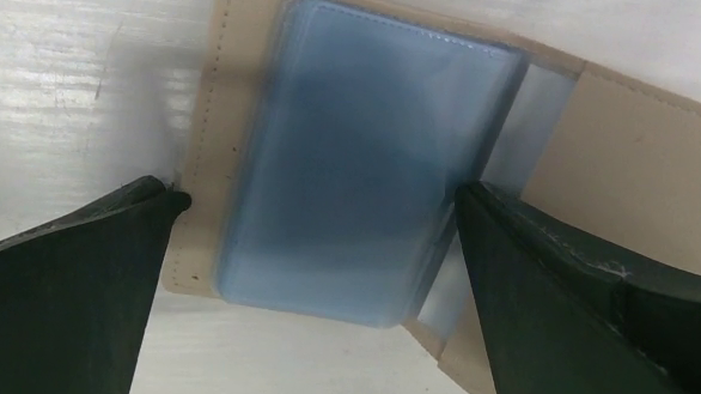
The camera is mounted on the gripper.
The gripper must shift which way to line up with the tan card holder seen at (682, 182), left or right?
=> right
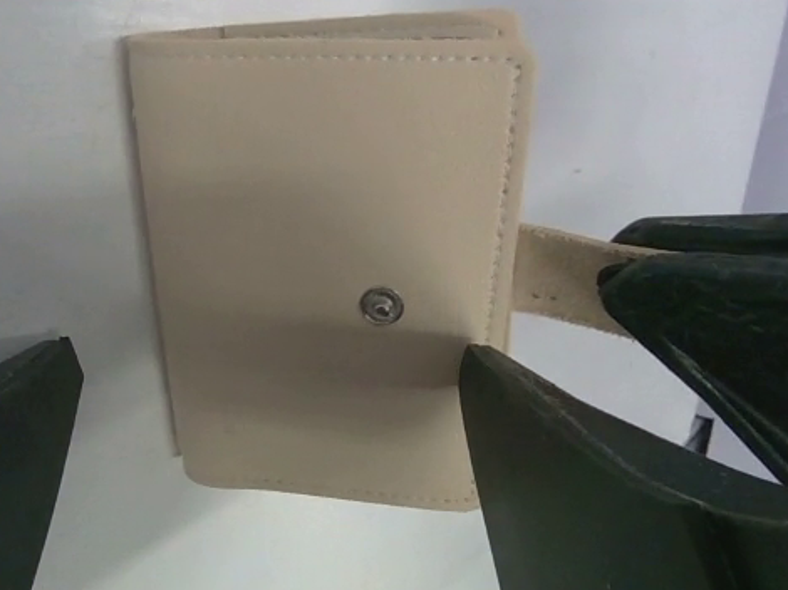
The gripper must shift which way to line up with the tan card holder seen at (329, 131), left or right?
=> right
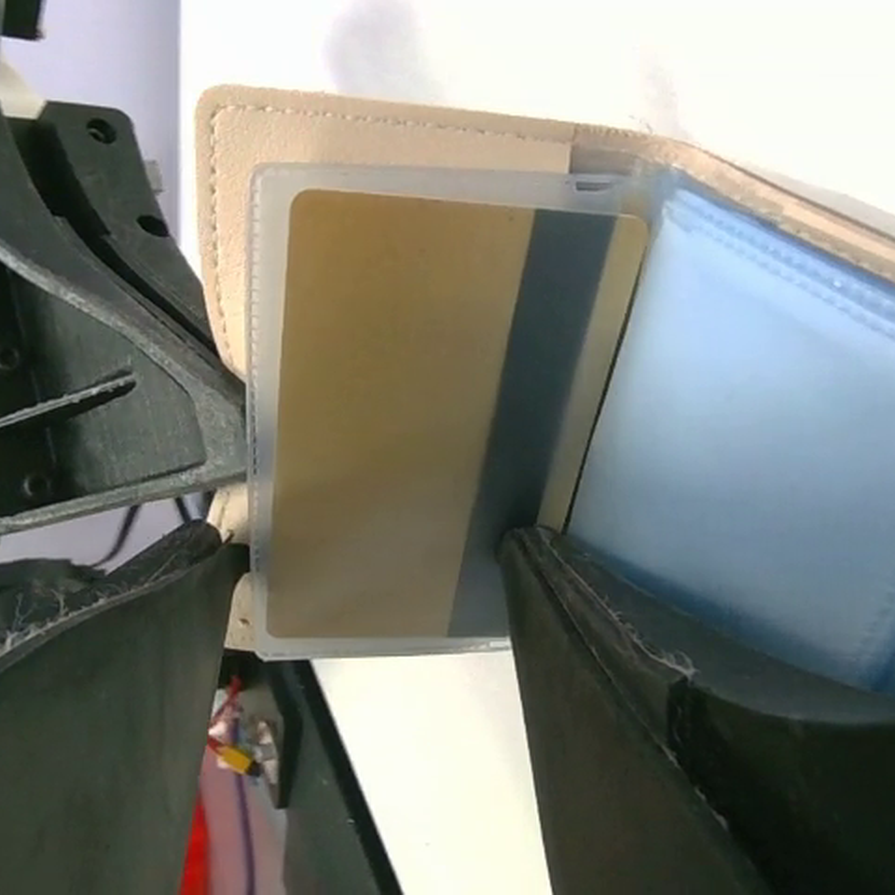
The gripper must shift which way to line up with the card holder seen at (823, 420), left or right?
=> right
